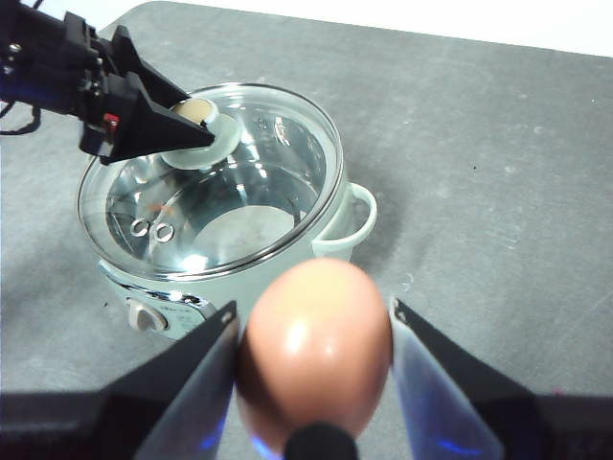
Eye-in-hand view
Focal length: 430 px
<question>Which has the larger distance to the camera, the point at <560, 31> or the brown-orange egg near <314, 354>?</question>
<answer>The point at <560, 31>.</answer>
<question>Give me the direct distance from the brown-orange egg near <314, 354> to the point at <89, 188>.</question>
<answer>37.0 centimeters.</answer>
<question>which one closer to camera, the point at <67, 109> or the point at <89, 188>?</question>
<answer>The point at <67, 109>.</answer>
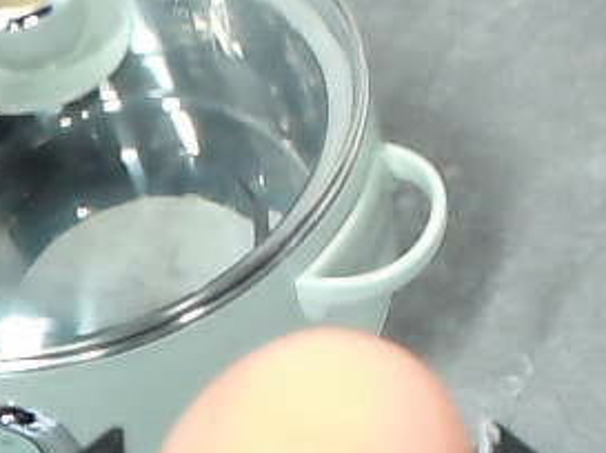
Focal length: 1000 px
<question>Which has the larger distance to the camera, the point at <29, 380> or the lid near <156, 176>?</question>
<answer>The lid near <156, 176>.</answer>
<question>Give me the direct distance from the point at <29, 380> to the lid near <156, 176>.</question>
<answer>20.9 centimeters.</answer>
<question>which one closer to camera, the point at <65, 331> or the point at <442, 123>?</question>
<answer>The point at <65, 331>.</answer>
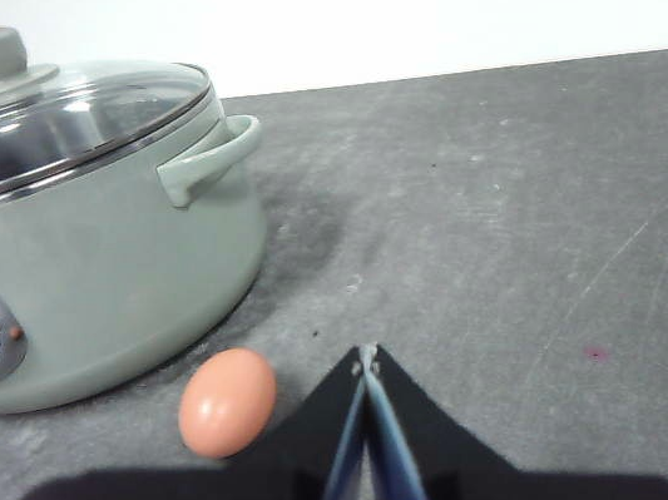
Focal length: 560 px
<question>Which has the larger distance to the camera, the egg near <226, 401> or the point at <346, 313>?</question>
<answer>The point at <346, 313>.</answer>
<question>Give me the direct distance from the point at <346, 313> to the egg near <226, 401>.</question>
<answer>10.9 centimeters.</answer>
<question>which one closer to camera, the pot near <95, 255> or the point at <323, 43>?</question>
<answer>The pot near <95, 255>.</answer>
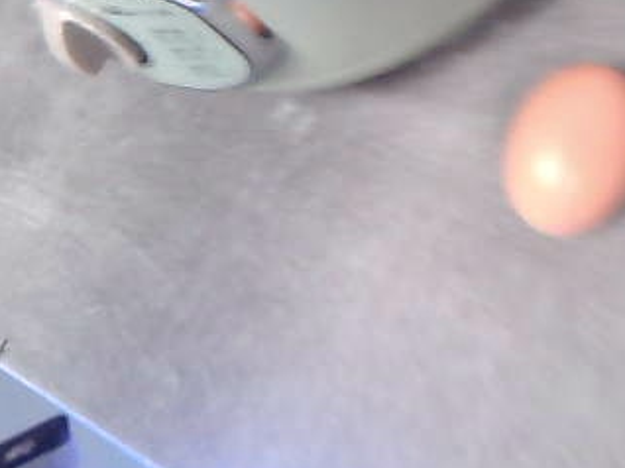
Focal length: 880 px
<question>Which has the larger distance to the camera, the egg near <578, 148> or the point at <205, 254>?</question>
<answer>The point at <205, 254>.</answer>
<question>Give me the direct distance from the point at <97, 144> to the egg near <578, 148>.</question>
<answer>22.8 centimeters.</answer>
<question>which one closer to camera, the point at <173, 26> or the point at <327, 453>?</question>
<answer>The point at <173, 26>.</answer>
